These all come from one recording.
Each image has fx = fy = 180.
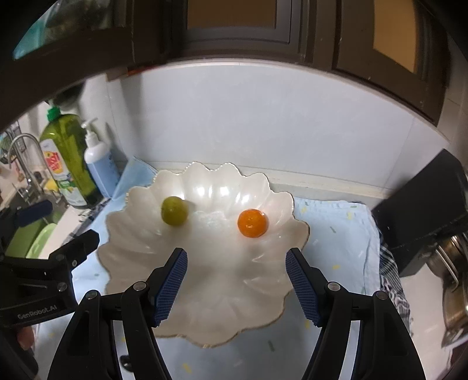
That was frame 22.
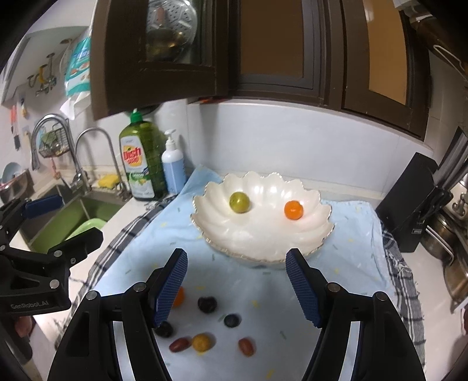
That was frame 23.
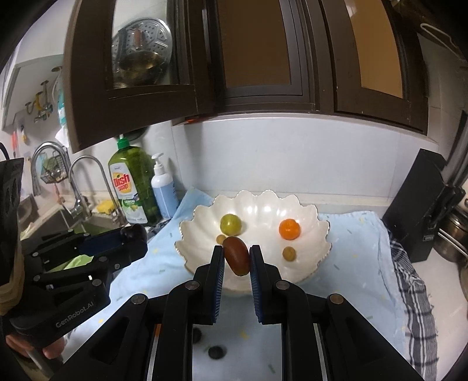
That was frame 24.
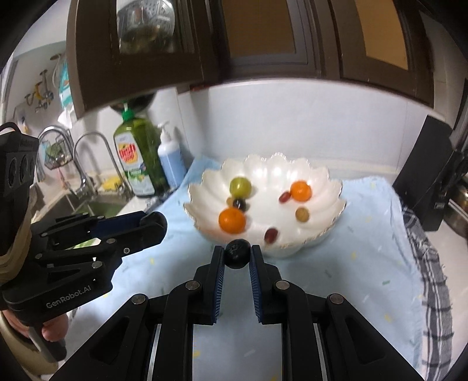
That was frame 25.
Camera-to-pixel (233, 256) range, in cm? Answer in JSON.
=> {"estimate_cm": 11.2}
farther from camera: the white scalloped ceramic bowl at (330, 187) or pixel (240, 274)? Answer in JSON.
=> {"estimate": "white scalloped ceramic bowl at (330, 187)"}
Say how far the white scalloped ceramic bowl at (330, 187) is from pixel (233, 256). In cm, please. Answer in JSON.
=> {"estimate_cm": 26.7}
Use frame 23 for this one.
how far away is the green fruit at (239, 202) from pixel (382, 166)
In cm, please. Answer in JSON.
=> {"estimate_cm": 41.9}
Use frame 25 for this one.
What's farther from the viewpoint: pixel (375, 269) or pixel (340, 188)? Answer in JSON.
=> {"estimate": "pixel (340, 188)"}
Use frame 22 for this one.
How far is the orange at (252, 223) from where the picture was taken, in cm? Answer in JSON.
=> {"estimate_cm": 26.1}
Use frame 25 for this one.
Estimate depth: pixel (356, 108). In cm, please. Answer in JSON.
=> {"estimate_cm": 30.1}
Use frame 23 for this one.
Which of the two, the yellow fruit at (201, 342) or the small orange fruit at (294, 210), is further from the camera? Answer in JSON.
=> {"estimate": "small orange fruit"}
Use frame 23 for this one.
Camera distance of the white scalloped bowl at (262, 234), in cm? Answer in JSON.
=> {"estimate_cm": 36.9}
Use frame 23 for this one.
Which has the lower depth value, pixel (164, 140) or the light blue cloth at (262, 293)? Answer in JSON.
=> {"estimate": "light blue cloth at (262, 293)"}
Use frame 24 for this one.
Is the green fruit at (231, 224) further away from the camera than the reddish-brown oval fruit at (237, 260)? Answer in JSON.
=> {"estimate": true}
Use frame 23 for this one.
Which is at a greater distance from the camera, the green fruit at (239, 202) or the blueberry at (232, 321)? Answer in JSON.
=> {"estimate": "green fruit"}
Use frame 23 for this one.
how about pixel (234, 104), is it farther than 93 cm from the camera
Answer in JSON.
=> {"estimate": false}
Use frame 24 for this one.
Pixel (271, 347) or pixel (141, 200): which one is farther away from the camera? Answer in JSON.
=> {"estimate": "pixel (141, 200)"}
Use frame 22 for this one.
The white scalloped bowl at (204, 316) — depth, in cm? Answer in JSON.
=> {"estimate_cm": 17.7}
